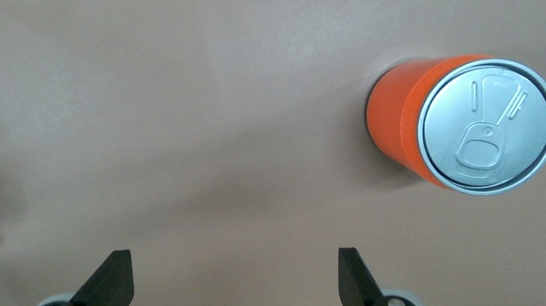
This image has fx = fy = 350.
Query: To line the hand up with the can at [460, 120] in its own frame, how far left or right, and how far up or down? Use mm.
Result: 252 mm right; 38 mm up
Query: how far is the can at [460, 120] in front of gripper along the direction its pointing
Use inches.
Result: 9.9 in
